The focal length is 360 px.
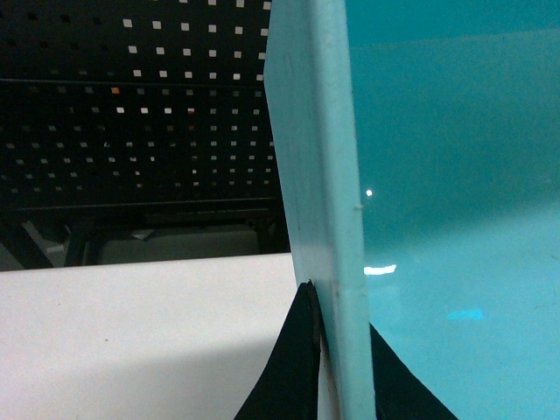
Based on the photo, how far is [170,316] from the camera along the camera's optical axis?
1.274 feet

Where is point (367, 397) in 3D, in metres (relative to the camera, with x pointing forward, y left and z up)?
(0.065, -0.015, -0.033)

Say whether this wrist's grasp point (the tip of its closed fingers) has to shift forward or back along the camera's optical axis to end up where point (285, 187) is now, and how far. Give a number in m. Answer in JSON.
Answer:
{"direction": "forward", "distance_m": 0.026}

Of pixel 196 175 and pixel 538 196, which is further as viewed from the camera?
pixel 196 175

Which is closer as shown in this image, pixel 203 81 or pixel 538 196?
pixel 538 196

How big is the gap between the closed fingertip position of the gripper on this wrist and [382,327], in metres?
0.06

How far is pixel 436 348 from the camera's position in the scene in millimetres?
154

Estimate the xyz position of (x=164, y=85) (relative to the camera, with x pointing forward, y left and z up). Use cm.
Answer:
(53.6, 18.8, 20.3)

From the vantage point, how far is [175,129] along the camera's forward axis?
1.999 feet

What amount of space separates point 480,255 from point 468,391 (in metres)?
0.06

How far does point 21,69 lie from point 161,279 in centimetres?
35.4

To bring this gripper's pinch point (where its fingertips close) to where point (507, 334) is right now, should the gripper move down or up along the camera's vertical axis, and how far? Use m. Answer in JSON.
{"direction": "down", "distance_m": 0.030}

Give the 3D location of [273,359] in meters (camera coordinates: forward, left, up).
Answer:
(0.071, 0.003, -0.028)

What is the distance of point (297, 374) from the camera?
0.221 ft

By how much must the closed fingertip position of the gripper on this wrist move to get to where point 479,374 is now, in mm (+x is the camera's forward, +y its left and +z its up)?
(55, -76, -46)

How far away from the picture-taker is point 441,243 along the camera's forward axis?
161 mm

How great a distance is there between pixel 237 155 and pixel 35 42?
1.116 feet

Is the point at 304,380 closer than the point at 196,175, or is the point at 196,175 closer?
the point at 304,380

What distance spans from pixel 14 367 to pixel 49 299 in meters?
0.07

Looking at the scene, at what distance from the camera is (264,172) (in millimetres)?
745

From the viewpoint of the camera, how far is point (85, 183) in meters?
0.67

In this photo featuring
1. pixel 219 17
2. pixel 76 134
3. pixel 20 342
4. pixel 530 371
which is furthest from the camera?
pixel 76 134

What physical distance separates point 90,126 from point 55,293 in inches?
12.01

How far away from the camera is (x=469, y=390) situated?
15.3cm

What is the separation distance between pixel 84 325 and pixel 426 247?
36.3 cm

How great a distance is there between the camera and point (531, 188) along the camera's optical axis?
0.17m

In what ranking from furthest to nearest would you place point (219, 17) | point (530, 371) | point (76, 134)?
point (76, 134) → point (219, 17) → point (530, 371)
